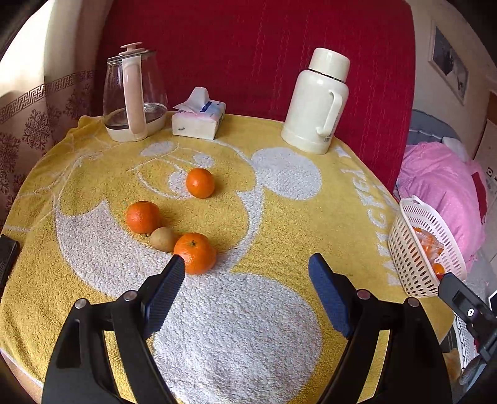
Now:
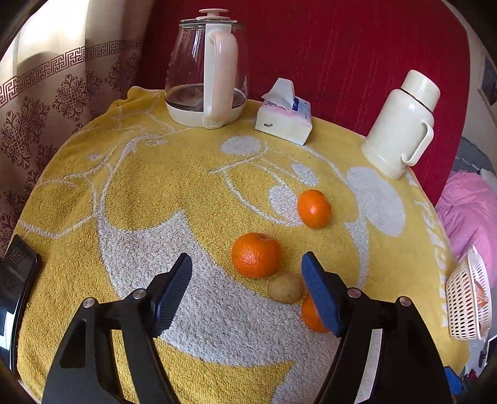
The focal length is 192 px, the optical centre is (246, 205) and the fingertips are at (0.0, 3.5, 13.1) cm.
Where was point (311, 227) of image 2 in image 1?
[199, 198]
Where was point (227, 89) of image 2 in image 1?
[137, 109]
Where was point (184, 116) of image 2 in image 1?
[118, 134]
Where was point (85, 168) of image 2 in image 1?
[49, 182]
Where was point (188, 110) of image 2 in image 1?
[121, 129]
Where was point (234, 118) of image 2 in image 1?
[156, 129]
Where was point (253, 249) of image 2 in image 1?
[135, 210]
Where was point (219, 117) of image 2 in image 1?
[136, 130]
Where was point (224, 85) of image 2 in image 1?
[134, 106]
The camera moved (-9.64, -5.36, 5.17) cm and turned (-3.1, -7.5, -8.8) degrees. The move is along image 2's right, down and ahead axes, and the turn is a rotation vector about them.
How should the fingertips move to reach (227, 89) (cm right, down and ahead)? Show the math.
In image 1: (137, 109)
Lens distortion: too large to triangulate
Estimated depth ≈ 20.9 cm
Right of the camera ≈ -2.4 cm
Down from the camera ≈ -14.5 cm
From the fingertips = (right, down, depth) − fingertips = (-2.4, -14.5, 20.9) − (0.0, 3.5, 13.1) = (-2.4, -18.0, 7.8) cm
Between the fingers? no
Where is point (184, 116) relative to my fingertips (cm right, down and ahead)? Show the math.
In image 1: (118, 134)
Lens distortion: too large to triangulate
Estimated depth ≈ 28.0 cm
Right of the camera ≈ -10.4 cm
Down from the camera ≈ -14.7 cm
From the fingertips = (right, down, depth) − fingertips = (-10.4, -14.7, 28.0) − (0.0, 3.5, 13.1) = (-10.4, -18.2, 14.9) cm
Between the fingers? no
